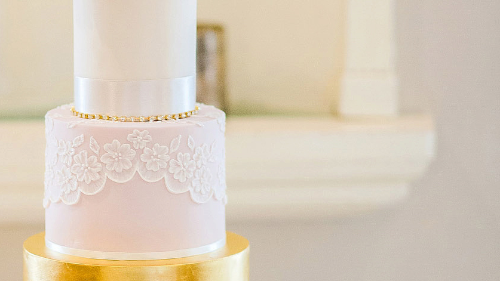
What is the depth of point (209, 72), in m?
1.936
